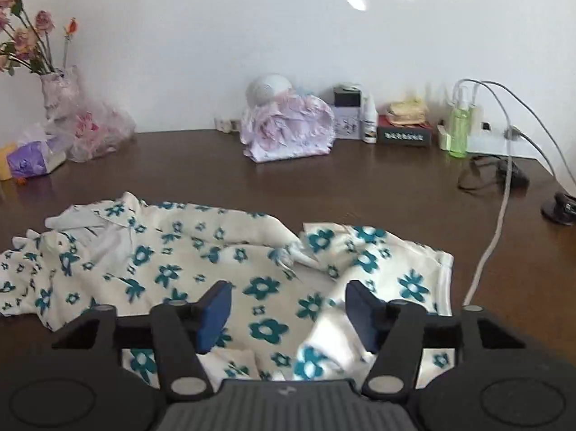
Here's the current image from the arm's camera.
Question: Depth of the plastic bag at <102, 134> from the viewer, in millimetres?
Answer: 744 mm

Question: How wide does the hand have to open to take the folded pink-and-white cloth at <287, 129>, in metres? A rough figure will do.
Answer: 0.11 m

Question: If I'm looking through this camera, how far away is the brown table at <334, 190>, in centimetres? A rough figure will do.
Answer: 47 cm

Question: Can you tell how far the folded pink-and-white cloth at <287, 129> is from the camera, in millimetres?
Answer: 570 mm

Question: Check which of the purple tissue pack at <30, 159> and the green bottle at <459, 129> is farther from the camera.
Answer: the purple tissue pack

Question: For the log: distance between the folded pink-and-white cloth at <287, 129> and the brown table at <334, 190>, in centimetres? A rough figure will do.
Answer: 16 cm

